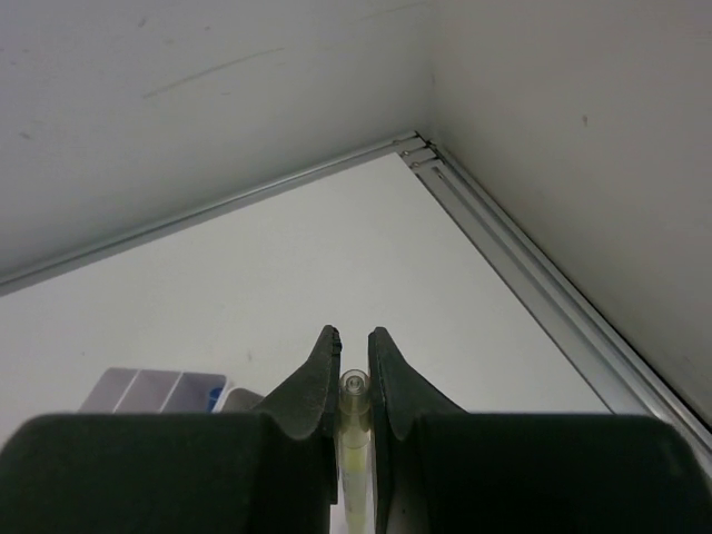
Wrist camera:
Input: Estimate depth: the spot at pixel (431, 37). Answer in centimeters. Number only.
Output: 57.0
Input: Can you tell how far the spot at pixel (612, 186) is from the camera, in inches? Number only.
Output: 15.5
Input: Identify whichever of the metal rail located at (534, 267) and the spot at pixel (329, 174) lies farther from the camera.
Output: spot at pixel (329, 174)
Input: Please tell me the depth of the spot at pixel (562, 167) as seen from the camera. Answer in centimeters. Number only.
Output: 44.4
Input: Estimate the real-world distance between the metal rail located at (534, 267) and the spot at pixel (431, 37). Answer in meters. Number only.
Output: 0.330
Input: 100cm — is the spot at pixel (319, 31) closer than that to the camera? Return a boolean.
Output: True
